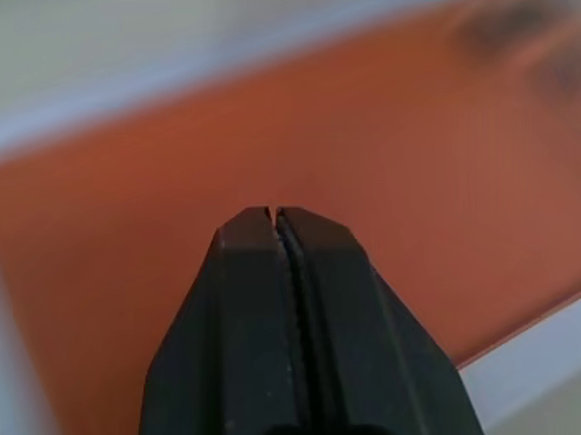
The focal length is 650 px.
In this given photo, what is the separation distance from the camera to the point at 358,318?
0.070 metres

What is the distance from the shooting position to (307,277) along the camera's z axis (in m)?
0.074

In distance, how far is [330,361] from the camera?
0.214 feet

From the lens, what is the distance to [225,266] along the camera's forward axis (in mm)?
74

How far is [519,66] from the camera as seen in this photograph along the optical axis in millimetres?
173

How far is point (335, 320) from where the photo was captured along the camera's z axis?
2.71 inches

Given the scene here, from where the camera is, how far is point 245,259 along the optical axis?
0.248 ft

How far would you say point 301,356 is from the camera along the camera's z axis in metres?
0.070
